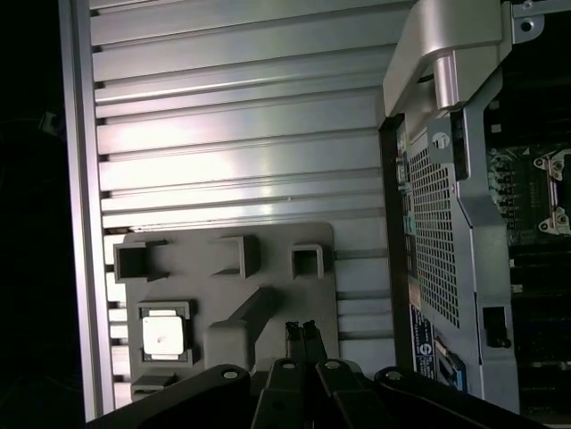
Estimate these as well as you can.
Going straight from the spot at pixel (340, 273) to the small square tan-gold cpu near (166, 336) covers 18.3 cm.
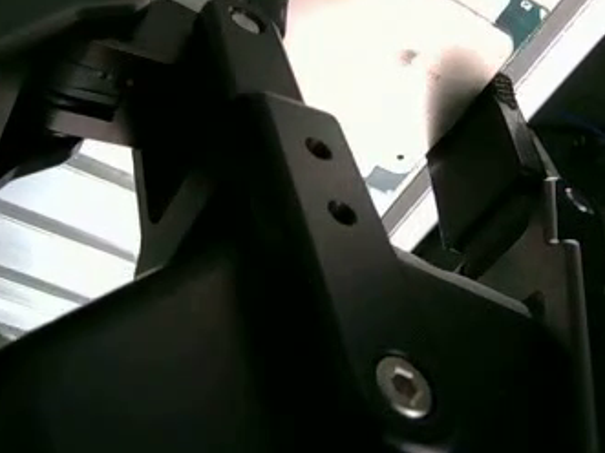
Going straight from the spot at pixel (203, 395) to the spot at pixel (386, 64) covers 9.2 cm.
